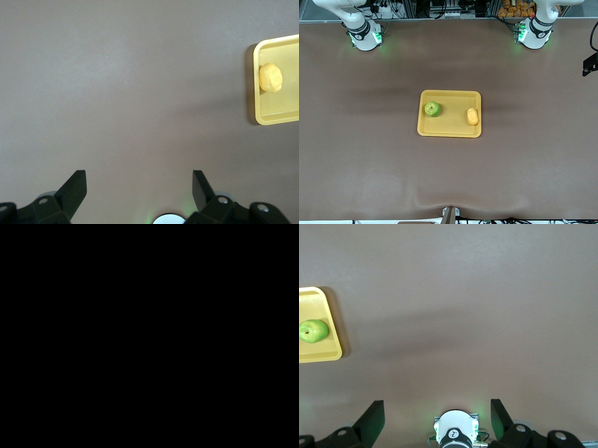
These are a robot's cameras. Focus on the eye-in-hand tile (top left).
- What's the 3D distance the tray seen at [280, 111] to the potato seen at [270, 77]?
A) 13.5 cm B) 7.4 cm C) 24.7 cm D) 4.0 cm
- A
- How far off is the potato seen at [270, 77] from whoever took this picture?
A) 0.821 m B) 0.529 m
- B
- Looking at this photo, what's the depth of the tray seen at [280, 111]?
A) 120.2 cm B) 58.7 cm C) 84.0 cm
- B
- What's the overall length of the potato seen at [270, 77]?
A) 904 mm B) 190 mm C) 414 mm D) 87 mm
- D
